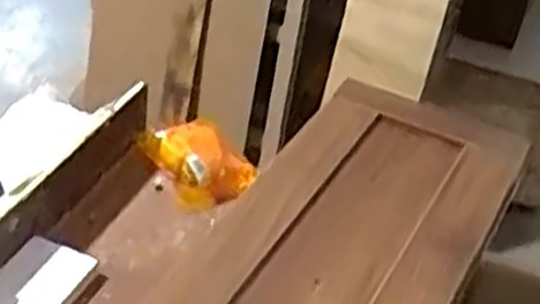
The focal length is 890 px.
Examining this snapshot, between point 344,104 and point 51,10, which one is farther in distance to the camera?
point 51,10

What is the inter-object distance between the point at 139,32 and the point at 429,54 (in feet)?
1.93

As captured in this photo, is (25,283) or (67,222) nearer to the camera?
(25,283)

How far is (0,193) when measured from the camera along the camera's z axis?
77.9cm

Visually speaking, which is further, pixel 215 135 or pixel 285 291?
pixel 215 135

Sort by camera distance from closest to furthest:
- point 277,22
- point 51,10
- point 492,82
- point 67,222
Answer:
point 67,222 < point 277,22 < point 492,82 < point 51,10

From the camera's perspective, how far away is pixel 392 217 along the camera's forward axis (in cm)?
73.1

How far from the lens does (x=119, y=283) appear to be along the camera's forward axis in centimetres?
71.6

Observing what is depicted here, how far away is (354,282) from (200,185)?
0.21 meters

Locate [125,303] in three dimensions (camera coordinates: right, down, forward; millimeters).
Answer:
(-115, 120, 700)

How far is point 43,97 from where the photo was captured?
33.45 inches

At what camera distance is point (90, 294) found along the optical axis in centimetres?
71.5

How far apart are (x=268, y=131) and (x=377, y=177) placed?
42.42 inches

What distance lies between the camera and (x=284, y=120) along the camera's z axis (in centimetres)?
179.8

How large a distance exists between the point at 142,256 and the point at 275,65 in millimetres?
1023

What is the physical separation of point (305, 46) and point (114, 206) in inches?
38.84

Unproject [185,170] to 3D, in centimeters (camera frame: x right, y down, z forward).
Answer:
(-7.8, 1.7, 81.5)

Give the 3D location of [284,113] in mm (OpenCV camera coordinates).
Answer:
(28, -76, 1786)

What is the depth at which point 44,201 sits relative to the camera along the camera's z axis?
0.78 meters

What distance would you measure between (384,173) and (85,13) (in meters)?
2.10

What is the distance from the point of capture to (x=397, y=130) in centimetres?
78.8

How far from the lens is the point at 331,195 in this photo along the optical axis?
725mm

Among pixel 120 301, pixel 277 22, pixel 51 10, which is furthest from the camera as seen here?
pixel 51 10
